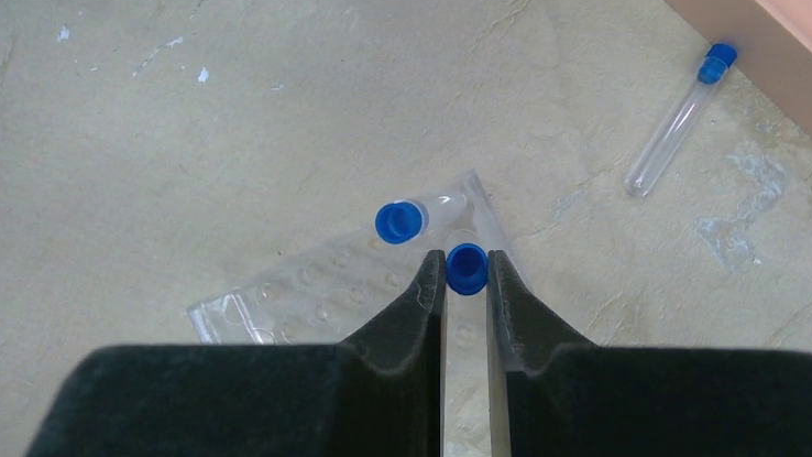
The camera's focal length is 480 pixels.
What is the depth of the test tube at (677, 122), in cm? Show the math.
True size ≈ 8.5 cm
Endpoints: (631, 195), (728, 45)
Apparent size = √((728 − 631)² + (195 − 45)²) = 179 px
Distance from the camera = focal length × true size ÷ apparent size = 480 × 8.5 ÷ 179 = 22.8 cm
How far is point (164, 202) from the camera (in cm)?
23.0
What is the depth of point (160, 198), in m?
0.230
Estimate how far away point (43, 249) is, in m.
0.228
